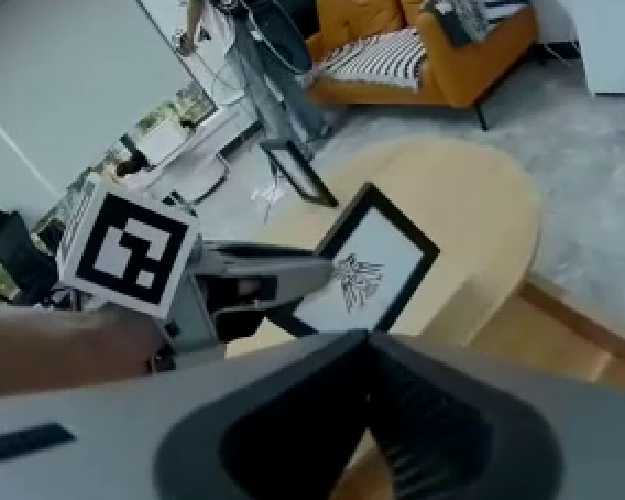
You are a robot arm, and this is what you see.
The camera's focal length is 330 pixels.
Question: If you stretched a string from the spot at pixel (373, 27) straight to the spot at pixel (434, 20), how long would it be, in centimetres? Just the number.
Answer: 96.1

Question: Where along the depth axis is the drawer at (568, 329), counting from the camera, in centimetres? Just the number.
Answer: 33.1

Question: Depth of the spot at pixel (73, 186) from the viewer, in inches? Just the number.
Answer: 114.0

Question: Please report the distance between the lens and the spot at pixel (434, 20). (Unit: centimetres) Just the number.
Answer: 87.8

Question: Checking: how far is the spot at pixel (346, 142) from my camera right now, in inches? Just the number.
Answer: 72.9

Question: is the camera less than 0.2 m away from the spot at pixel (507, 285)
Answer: No.

